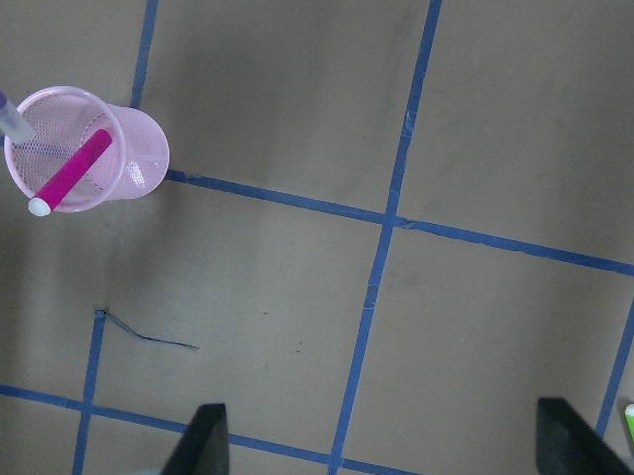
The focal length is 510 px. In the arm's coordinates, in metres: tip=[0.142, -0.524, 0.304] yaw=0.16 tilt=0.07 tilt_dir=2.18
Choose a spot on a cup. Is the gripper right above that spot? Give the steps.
Cup: at (137, 153)
Going straight down, the gripper lands at: (365, 274)
Error right in the picture ≈ -0.170 m
Error up in the picture ≈ 0.108 m
Picture right, in the arm's axes = (cos(yaw), sin(yaw)) = (cos(0.16), sin(0.16)) = (0.987, 0.159)
Picture up, in the arm's axes = (-sin(yaw), cos(yaw)) = (-0.159, 0.987)
Move = error right × picture right + error up × picture up = -0.170 × (0.987, 0.159) + 0.108 × (-0.159, 0.987) = (-0.185, 0.080) m
Target = tip + move = (0.142, -0.524) + (-0.185, 0.080) = (-0.043, -0.444) m
Distance to move = √((-0.185)² + 0.080²) = 0.202 m
Lined up (within 0.02 m)? 0.202 ≥ 0.02, so no
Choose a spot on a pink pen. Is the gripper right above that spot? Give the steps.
Pink pen: at (71, 170)
Going straight down, the gripper lands at: (365, 274)
Error right in the picture ≈ -0.211 m
Error up in the picture ≈ 0.095 m
Picture right, in the arm's axes = (cos(yaw), sin(yaw)) = (cos(0.16), sin(0.16)) = (0.987, 0.159)
Picture up, in the arm's axes = (-sin(yaw), cos(yaw)) = (-0.159, 0.987)
Move = error right × picture right + error up × picture up = -0.211 × (0.987, 0.159) + 0.095 × (-0.159, 0.987) = (-0.223, 0.060) m
Target = tip + move = (0.142, -0.524) + (-0.223, 0.060) = (-0.081, -0.464) m
Distance to move = √((-0.223)² + 0.060²) = 0.231 m
Lined up (within 0.02 m)? 0.231 ≥ 0.02, so no
